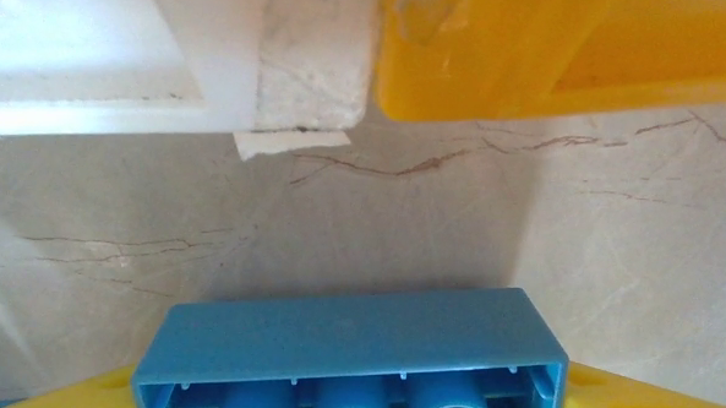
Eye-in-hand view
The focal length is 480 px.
Say the move that gets the fingers lined up with the yellow bin @ (546, 16).
[1] 1.3 cm right, then 6.9 cm up [2] 1.3 cm right, then 6.9 cm down
1
Say the move that gets the fingers lined up with the white bin @ (69, 28).
[1] 2.4 cm left, then 6.8 cm down [2] 2.4 cm left, then 6.8 cm up [3] 2.4 cm right, then 6.8 cm up [4] 2.4 cm right, then 6.8 cm down
2
Please tell me the depth of the white bin @ (69, 28) as seen from the camera.
[1] 2.5 cm [2] 3.9 cm
2
